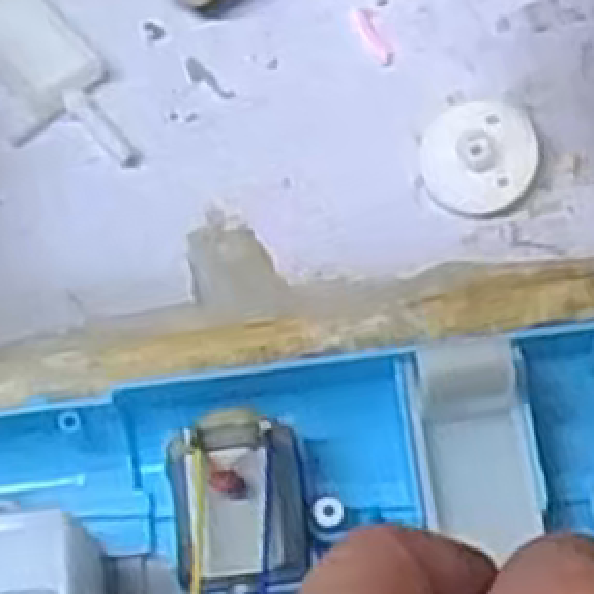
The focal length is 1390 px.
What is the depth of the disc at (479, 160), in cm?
27.5
